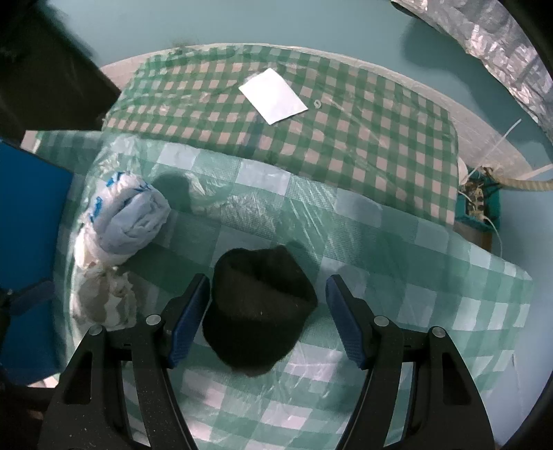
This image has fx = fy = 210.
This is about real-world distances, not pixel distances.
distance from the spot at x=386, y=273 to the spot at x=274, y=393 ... 12.1 centimetres
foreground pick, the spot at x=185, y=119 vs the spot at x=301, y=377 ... the spot at x=301, y=377
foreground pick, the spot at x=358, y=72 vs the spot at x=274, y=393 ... the spot at x=274, y=393
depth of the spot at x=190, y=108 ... 54.7 centimetres
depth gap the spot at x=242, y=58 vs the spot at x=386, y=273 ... 39.0 centimetres
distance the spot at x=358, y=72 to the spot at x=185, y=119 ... 53.8 centimetres
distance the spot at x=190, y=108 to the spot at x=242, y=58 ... 23.1 centimetres
